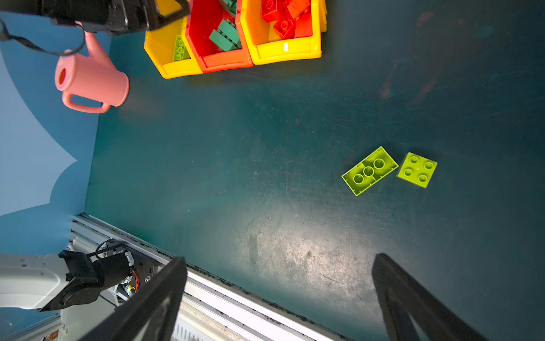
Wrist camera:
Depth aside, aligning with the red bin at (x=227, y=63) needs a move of 9 centimetres to the left and 9 centimetres up.
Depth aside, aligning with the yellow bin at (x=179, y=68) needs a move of 20 centimetres to the left and 8 centimetres up.
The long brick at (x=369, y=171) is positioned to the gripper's right.
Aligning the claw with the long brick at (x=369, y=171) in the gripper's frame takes 13 centimetres to the right and 4 centimetres down.
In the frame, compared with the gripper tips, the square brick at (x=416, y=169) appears higher.
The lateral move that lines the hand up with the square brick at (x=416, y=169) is 18 centimetres to the right.
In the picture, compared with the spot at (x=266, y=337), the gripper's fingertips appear higher.
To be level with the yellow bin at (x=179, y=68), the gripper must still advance 39 centimetres.
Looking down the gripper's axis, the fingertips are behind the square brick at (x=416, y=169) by 15 centimetres.
